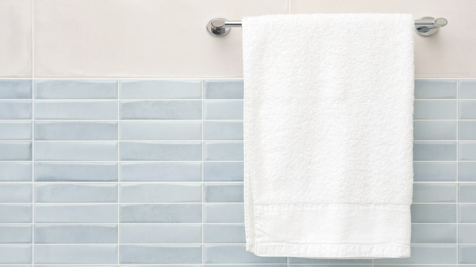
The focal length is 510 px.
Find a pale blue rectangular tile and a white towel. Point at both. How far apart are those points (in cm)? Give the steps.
Pale blue rectangular tile: at (75, 89), depth ≈ 130.9 cm
White towel: at (329, 135), depth ≈ 120.9 cm
Gap across the image ≈ 64.2 cm
Depth gap = 130.9 - 120.9 = 10.0 cm
Distance = sqrt(gap across the image^2 + depth gap^2) = sqrt(64.2^2 + 10.0^2) = 65.0 cm
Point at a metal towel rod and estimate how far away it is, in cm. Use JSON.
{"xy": [420, 25], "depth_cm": 125.6}
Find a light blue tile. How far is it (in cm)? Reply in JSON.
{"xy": [75, 151], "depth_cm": 131.1}
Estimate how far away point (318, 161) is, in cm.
120.8
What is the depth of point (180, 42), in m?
1.308
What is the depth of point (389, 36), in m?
1.213
